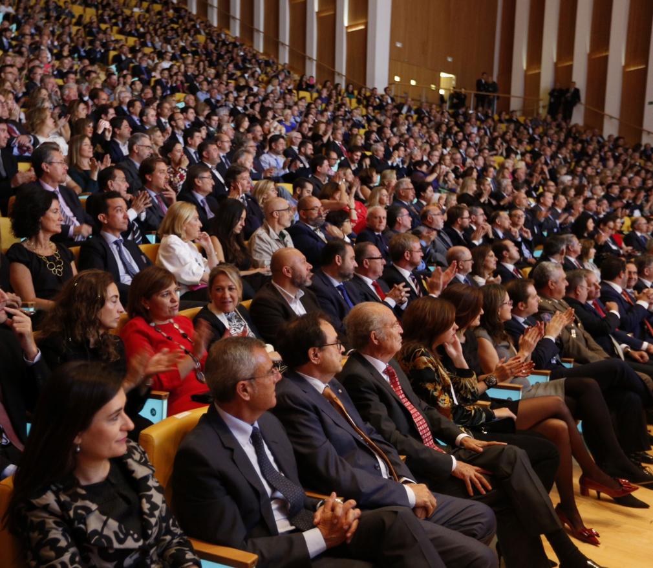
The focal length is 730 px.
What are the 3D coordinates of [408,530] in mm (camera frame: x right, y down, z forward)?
(192, 578, 1716)

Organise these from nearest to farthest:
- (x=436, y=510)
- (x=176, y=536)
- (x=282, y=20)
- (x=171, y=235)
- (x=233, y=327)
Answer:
1. (x=176, y=536)
2. (x=436, y=510)
3. (x=233, y=327)
4. (x=171, y=235)
5. (x=282, y=20)

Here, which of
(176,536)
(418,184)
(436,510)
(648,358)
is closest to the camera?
(176,536)

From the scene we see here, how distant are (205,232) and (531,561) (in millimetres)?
2498

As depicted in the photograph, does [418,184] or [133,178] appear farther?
[418,184]

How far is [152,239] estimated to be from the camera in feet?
13.6

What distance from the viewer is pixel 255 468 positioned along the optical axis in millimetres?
1742

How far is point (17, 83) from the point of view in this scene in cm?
613

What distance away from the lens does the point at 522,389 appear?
319 centimetres

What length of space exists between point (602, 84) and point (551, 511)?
13459 millimetres

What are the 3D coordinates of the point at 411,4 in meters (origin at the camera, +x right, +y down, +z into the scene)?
(1.72, -5.65, 14.80)

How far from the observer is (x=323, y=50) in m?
15.0

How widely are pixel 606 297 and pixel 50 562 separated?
4.08 meters

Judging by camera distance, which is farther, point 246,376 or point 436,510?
point 436,510

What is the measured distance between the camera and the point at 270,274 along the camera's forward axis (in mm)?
3951

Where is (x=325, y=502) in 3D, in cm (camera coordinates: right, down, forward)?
(0, 54, 181)

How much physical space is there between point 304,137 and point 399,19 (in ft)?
24.5

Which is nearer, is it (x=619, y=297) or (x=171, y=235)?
(x=171, y=235)

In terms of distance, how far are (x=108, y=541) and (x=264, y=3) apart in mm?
16154

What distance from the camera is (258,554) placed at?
5.26 ft

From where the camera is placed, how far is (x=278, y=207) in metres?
4.16

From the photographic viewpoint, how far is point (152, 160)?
4.32m

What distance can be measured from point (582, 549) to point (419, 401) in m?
0.81
